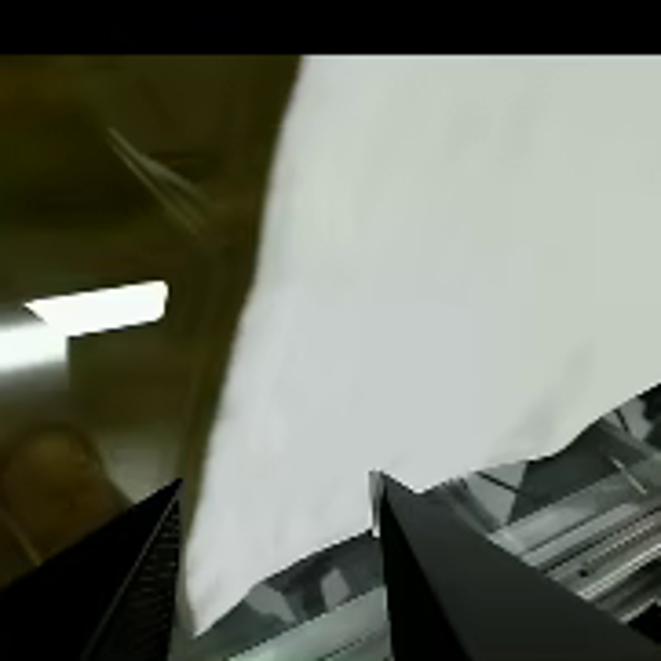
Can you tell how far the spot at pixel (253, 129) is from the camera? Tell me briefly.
The estimated depth of the spot at pixel (253, 129) from the camera is 16.4 centimeters.
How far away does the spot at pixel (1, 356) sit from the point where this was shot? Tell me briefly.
Seen from the camera, the spot at pixel (1, 356) lies at a depth of 15.7 centimeters.
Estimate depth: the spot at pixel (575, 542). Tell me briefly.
The range from the camera to the spot at pixel (575, 542) is 48.2 centimeters.
